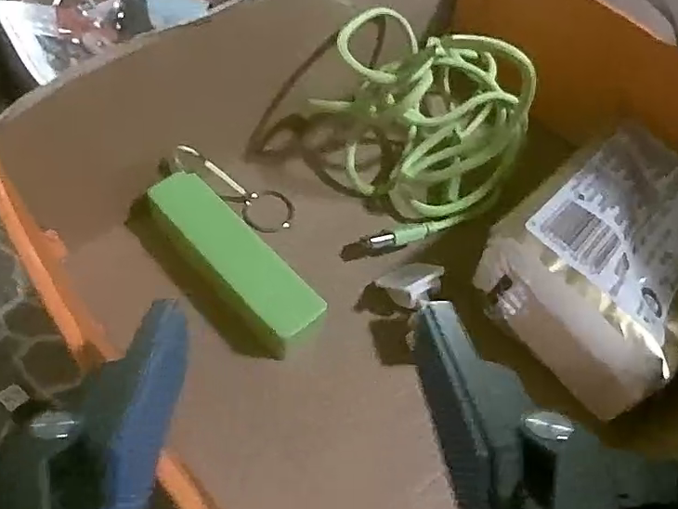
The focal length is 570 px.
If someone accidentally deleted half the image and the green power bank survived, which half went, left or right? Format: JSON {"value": "right"}
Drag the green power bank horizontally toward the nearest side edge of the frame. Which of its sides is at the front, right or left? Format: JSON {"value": "left"}
